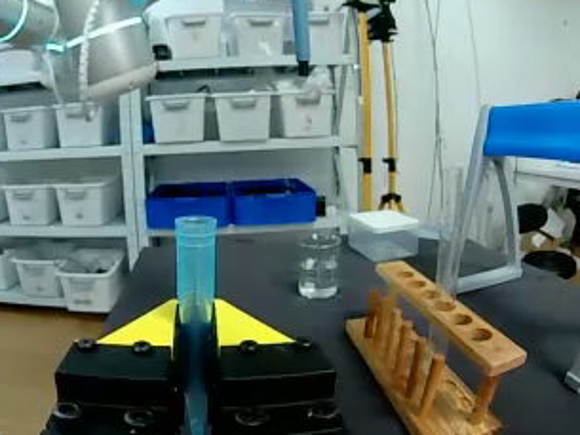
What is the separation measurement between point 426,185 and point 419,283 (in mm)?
2525

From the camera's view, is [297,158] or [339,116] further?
[297,158]

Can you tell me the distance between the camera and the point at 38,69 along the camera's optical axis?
1683 millimetres

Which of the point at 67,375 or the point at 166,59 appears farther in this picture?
the point at 166,59

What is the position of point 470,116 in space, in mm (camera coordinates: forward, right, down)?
(2770, 1404, -692)

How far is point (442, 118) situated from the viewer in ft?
8.914

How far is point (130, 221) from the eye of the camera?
1907 mm

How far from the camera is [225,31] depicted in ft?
6.036

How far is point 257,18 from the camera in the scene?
1.854 metres

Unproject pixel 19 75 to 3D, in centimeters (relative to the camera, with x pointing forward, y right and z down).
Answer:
(165.6, -139.7, -72.9)

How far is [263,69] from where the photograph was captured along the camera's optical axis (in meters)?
2.034

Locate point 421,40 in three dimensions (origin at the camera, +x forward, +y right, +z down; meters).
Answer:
(2.589, 1.000, -1.205)

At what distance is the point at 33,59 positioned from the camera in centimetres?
166.4

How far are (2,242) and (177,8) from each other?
6.306ft

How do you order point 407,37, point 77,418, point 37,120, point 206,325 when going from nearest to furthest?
point 77,418 < point 206,325 < point 37,120 < point 407,37

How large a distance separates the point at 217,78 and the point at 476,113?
195.5 cm

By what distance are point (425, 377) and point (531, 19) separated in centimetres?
368.0

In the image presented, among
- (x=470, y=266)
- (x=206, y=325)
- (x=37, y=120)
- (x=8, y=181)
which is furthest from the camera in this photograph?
(x=8, y=181)

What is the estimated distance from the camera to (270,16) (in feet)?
6.129

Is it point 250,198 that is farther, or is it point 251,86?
point 251,86

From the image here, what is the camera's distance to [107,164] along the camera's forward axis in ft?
7.476

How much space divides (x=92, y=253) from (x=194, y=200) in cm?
75.8

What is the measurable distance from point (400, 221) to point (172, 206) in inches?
53.70
